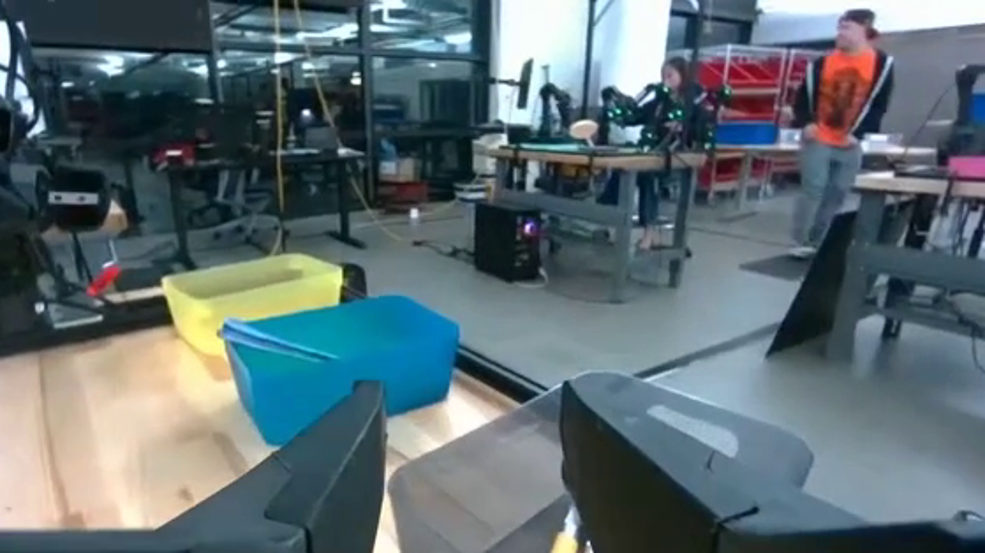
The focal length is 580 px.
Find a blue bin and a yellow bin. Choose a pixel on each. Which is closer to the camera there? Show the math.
Blue bin: at (351, 335), depth ≈ 57.4 cm
Yellow bin: at (307, 282), depth ≈ 66.7 cm
Compare the depths: 57.4 < 66.7
Closer to the camera: blue bin
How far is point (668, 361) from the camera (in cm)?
260.3
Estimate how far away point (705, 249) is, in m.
4.506
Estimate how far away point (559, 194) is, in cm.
389.6
